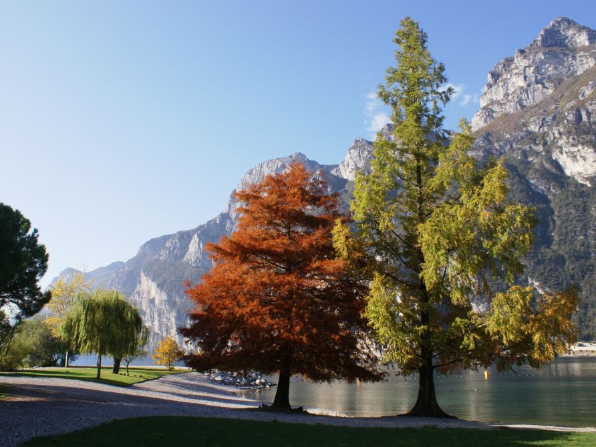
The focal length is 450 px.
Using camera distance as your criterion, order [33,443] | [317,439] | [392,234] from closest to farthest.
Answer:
[33,443] < [317,439] < [392,234]

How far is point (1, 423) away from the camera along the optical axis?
10474 mm

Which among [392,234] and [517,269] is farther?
[392,234]

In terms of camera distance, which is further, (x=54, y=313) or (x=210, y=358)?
(x=54, y=313)

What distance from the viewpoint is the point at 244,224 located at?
20226 millimetres

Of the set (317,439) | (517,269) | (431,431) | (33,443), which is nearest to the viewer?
(33,443)

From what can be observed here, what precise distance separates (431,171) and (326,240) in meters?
5.33

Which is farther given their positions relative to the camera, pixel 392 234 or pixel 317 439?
pixel 392 234

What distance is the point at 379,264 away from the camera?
18183 millimetres

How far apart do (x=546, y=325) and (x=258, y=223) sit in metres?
11.7

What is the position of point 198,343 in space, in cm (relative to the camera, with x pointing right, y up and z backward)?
(-418, -503, -1885)

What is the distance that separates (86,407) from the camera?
14.3 metres

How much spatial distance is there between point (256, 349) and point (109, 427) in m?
7.38

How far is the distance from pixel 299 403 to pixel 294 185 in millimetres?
24724

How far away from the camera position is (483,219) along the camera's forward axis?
50.9 ft

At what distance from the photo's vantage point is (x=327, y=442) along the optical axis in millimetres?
10379

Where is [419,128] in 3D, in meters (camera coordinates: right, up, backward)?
(5.06, 3.94, -18.84)

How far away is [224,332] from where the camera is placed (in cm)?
1829

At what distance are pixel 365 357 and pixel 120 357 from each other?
75.7ft

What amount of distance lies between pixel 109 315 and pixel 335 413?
17.5 meters

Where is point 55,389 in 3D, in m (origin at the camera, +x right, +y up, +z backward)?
(-10.56, -7.24, -19.33)

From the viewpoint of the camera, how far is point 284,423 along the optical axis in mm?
13525

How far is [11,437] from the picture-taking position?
9111 mm
